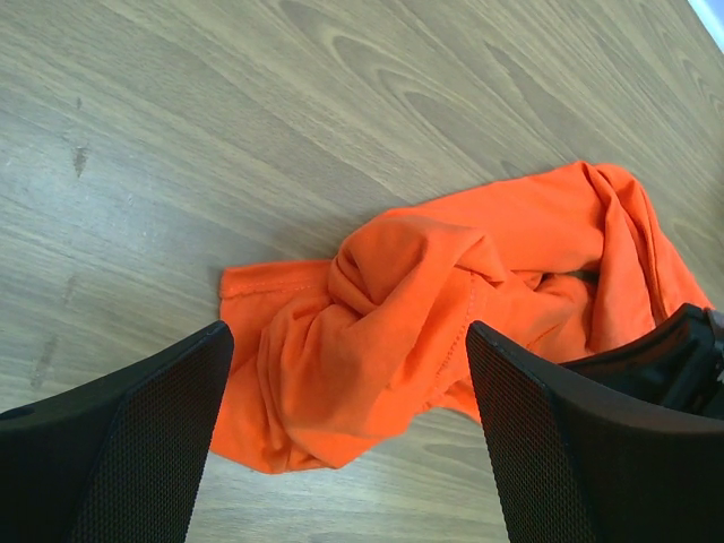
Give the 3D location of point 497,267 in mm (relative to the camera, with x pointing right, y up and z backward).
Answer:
(67, 5, -224)

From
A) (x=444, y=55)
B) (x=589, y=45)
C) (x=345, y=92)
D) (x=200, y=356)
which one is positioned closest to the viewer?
(x=200, y=356)

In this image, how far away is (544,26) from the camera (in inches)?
14.10

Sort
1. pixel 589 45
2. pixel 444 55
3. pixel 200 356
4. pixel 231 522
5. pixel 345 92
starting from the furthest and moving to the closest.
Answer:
pixel 589 45 > pixel 444 55 > pixel 345 92 > pixel 231 522 > pixel 200 356

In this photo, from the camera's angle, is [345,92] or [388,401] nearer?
[388,401]

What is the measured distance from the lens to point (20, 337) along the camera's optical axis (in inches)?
7.53

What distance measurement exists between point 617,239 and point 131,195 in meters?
0.34

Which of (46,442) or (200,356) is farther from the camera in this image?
(200,356)

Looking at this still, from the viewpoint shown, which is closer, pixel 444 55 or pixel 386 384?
pixel 386 384

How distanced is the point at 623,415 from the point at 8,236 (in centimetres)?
23.2

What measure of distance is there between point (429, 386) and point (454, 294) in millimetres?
50

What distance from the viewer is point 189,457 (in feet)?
0.38

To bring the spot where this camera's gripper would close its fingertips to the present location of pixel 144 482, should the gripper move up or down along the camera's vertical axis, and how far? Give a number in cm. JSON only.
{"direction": "down", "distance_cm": 2.5}

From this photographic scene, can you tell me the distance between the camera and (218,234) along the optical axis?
0.23 m

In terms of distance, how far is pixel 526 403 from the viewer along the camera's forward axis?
0.10 metres

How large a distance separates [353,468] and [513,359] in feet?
0.65

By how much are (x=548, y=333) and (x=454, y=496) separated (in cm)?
13.7

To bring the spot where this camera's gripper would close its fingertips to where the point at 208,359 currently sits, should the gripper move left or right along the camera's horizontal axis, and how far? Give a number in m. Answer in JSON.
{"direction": "left", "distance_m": 0.039}

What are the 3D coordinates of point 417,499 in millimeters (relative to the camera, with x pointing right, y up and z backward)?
(36, -151, -298)

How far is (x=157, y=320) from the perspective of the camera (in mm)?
218

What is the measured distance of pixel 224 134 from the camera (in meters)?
0.23

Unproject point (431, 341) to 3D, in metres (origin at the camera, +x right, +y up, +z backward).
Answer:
(0.032, -0.031, -0.212)

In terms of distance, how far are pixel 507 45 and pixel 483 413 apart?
309mm

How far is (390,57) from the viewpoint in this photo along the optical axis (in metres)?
0.28

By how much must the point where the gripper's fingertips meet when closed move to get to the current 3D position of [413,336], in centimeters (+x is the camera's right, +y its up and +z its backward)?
(2.7, -0.7, -4.3)

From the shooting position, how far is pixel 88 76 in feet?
0.67

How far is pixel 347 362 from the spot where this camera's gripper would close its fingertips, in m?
0.05
